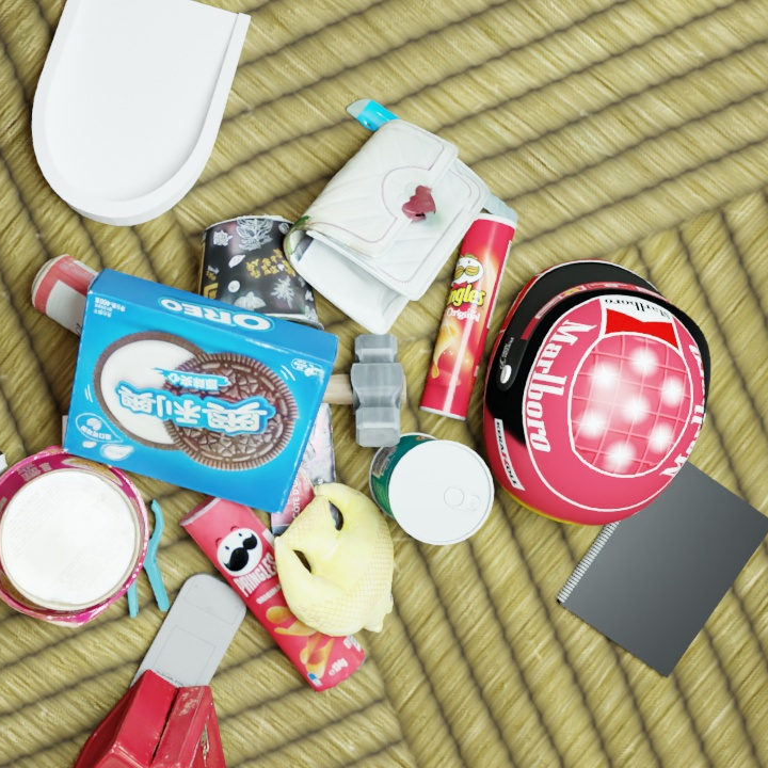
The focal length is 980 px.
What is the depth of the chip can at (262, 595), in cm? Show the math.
Edges: (205, 502), (346, 679)
Actual size across the line of sight ~ 23.9 cm
Size in the image = sqrt((346 - 205)**2 + (679 - 502)**2) = 226 px
Distance = focal length * actual size / size in the image = 980 * 23.9 / 226 = 103.6 cm
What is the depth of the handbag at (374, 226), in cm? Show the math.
Edges: (453, 143), (327, 299)
Actual size across the line of sight ~ 20.1 cm
Size in the image = sqrt((453 - 327)**2 + (299 - 143)**2) = 201 px
Distance = focal length * actual size / size in the image = 980 * 20.1 / 201 = 98.0 cm
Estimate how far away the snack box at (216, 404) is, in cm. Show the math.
Edges: (78, 359), (313, 426)
Actual size across the line of sight ~ 23.9 cm
Size in the image = sqrt((313 - 78)**2 + (426 - 359)**2) = 244 px
Distance = focal length * actual size / size in the image = 980 * 23.9 / 244 = 96.0 cm
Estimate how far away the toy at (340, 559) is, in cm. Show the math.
Edges: (333, 482), (333, 636)
Actual size across the line of sight ~ 15.9 cm
Size in the image = 636 - 482 = 154 px
Distance = focal length * actual size / size in the image = 980 * 15.9 / 154 = 101.2 cm
